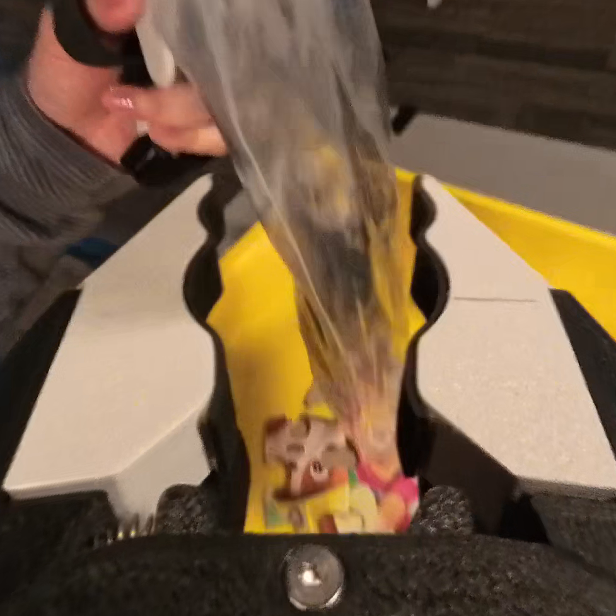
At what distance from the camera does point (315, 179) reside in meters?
0.10

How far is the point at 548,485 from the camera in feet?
0.22

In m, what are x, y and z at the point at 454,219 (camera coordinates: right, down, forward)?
(0.033, -0.020, 0.110)

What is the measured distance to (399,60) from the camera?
1.83 meters

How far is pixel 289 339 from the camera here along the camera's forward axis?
13.07 inches

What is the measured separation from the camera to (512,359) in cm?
8.0

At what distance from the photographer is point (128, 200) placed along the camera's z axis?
1547 millimetres

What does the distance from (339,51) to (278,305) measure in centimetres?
23.8

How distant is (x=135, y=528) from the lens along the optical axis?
0.07 metres

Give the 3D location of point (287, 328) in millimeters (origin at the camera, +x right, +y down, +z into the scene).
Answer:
(-13, 9, 333)

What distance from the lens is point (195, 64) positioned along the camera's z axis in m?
0.08

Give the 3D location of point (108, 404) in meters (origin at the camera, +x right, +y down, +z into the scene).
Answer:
(-0.028, 0.013, 0.076)

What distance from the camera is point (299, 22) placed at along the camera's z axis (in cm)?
8.6
